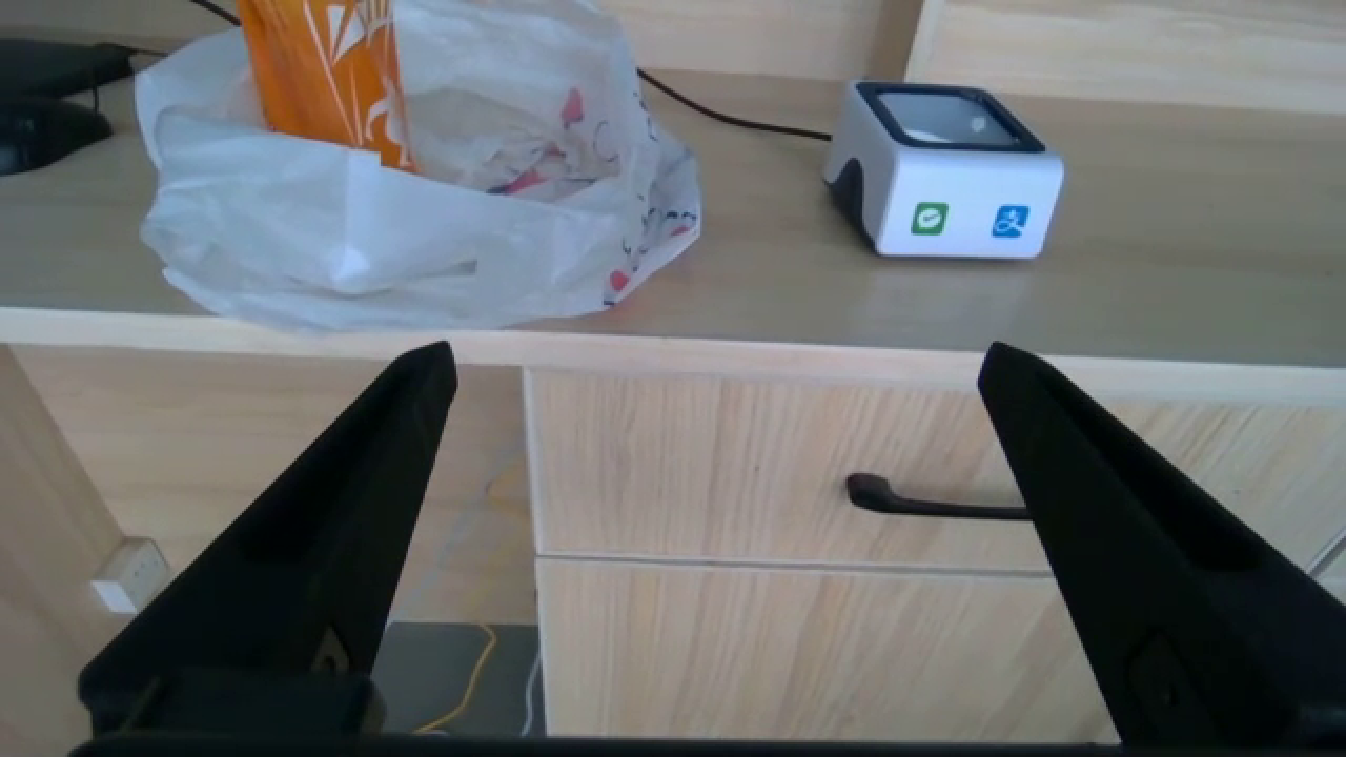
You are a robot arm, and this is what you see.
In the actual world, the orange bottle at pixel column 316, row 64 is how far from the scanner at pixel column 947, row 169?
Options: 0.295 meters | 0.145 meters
0.295 meters
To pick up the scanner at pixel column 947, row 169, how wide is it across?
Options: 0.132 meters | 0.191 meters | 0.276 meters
0.132 meters
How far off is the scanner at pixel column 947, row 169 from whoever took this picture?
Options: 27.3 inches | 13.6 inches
13.6 inches
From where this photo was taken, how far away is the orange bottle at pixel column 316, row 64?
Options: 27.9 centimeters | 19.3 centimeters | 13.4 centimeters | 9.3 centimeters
27.9 centimeters
